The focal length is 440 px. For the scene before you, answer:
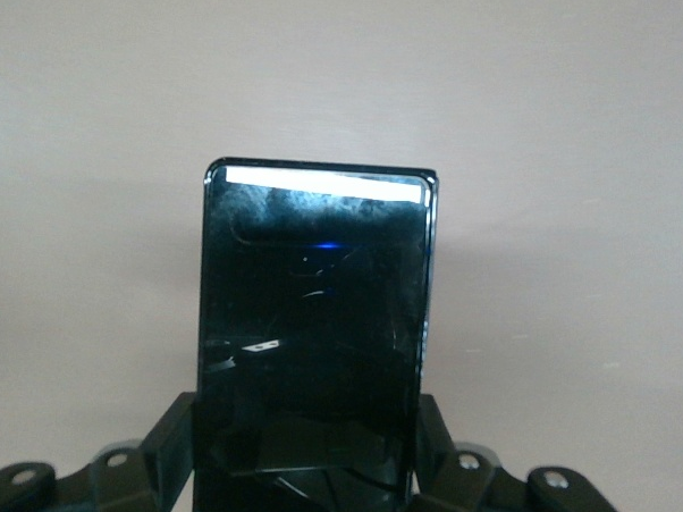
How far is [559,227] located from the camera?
228 millimetres

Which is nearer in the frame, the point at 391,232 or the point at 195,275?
the point at 391,232

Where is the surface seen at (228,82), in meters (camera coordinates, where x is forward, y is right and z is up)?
(0.225, -0.058, 0.090)

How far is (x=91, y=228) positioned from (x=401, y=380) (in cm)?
19.1

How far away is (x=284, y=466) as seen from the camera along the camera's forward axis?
13.8 centimetres

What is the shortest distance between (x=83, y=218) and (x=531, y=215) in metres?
0.239

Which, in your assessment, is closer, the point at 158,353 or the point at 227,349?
the point at 227,349

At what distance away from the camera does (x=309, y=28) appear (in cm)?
22.1

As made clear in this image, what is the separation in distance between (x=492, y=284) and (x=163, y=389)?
190mm

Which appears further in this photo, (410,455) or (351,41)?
(351,41)

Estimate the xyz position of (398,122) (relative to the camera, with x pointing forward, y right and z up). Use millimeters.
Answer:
(225, 29, 69)

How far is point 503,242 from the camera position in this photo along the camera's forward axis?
230mm

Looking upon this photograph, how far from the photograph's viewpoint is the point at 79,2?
222 millimetres

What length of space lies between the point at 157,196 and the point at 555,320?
0.222 m

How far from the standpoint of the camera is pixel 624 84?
21.9 centimetres

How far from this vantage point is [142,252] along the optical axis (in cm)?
23.6

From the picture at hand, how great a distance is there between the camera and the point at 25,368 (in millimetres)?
245

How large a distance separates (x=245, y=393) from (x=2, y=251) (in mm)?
192

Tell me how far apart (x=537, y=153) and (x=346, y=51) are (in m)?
0.111

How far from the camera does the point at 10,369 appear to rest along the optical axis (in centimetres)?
24.5

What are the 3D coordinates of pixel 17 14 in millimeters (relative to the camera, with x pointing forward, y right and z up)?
(223, -168, 125)
